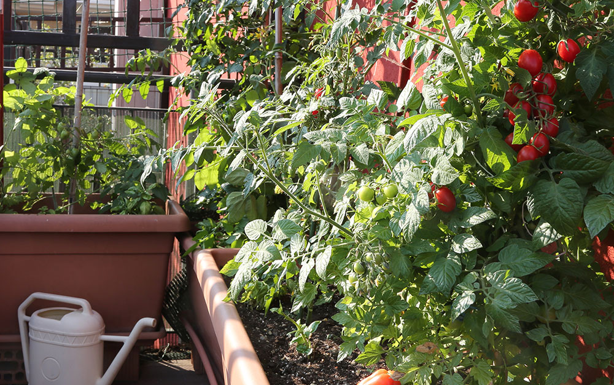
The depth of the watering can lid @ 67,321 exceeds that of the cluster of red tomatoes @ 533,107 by 3.1 feet.
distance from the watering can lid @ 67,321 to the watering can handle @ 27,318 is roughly 0.5 feet
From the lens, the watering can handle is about 7.5 feet away.
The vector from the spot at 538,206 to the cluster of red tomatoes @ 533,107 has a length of 0.5 feet.
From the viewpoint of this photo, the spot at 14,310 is 7.6 feet away.
